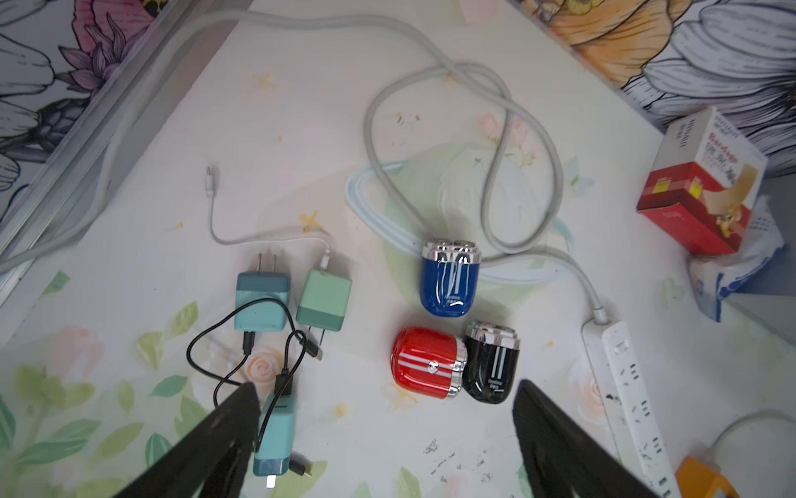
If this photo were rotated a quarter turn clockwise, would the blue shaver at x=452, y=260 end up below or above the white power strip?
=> above
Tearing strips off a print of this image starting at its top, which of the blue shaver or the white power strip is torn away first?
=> the blue shaver
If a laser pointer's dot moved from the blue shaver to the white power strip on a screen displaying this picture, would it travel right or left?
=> right
